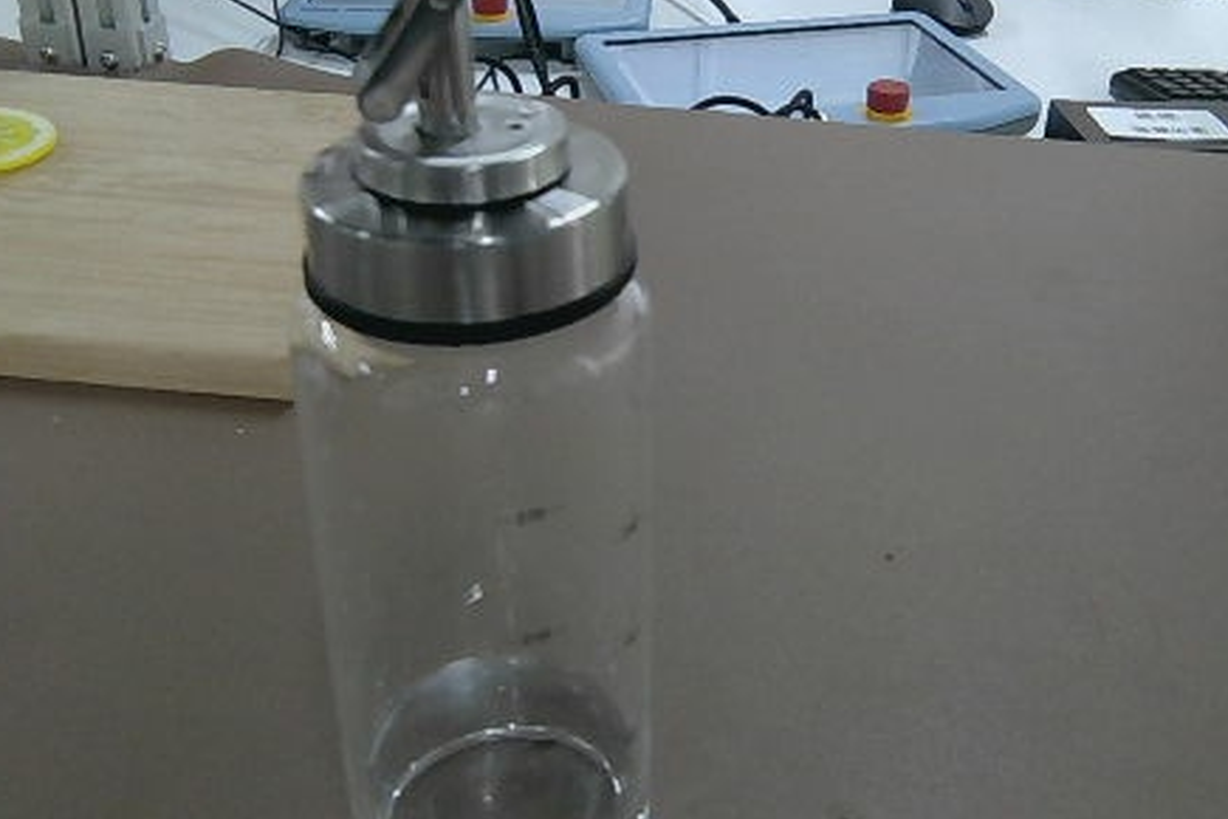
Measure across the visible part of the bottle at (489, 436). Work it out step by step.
True span ≈ 5.5 cm
Edges: (300, 436), (647, 436)
Span in the image = 647 - 300 = 347 px
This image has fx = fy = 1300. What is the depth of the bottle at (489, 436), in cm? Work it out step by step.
Depth = focal length × true span / span in the image = 1300 × 5.5 / 347 = 20.6 cm
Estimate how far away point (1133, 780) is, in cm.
31.2
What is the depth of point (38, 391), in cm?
43.3
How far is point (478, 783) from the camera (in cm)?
22.7
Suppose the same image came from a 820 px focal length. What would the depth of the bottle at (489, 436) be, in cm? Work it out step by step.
Depth = focal length × true span / span in the image = 820 × 5.5 / 347 = 13.0 cm
